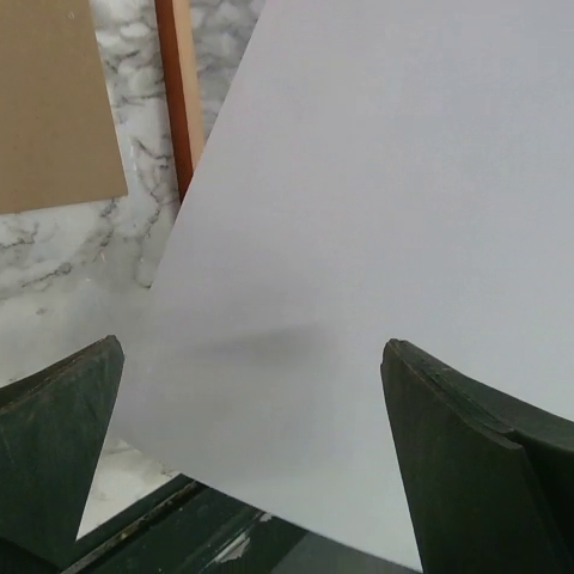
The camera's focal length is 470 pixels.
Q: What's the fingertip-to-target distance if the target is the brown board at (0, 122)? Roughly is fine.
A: About 20 centimeters.
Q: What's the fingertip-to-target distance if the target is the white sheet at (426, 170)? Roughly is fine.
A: About 10 centimeters.
